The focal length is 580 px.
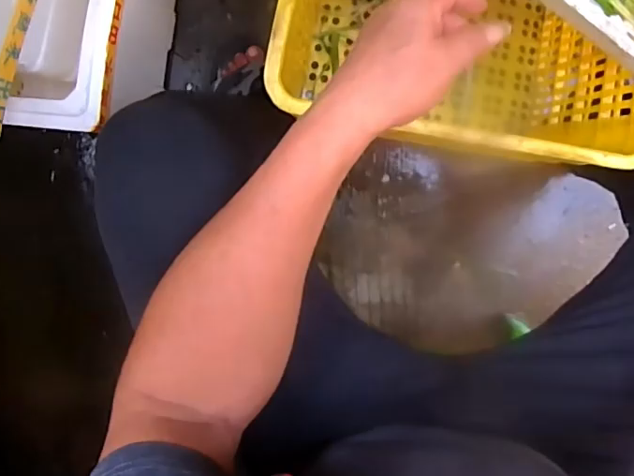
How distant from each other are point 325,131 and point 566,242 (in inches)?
28.35

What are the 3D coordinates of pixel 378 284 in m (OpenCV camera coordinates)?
(0.098, 0.074, 0.931)

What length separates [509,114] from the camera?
859 millimetres

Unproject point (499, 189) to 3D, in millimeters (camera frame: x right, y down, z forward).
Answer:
(301, -78, 914)

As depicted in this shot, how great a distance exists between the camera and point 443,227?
91.4 cm

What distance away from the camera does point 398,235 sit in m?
0.922

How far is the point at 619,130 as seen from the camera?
58.0cm

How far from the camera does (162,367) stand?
1.110 feet

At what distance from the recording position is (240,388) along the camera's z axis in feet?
1.180

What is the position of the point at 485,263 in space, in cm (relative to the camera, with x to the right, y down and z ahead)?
(27.2, 4.4, 91.3)

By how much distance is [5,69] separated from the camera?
0.511 metres

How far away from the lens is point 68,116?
59.2 cm

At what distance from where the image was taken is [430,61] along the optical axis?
1.139 feet
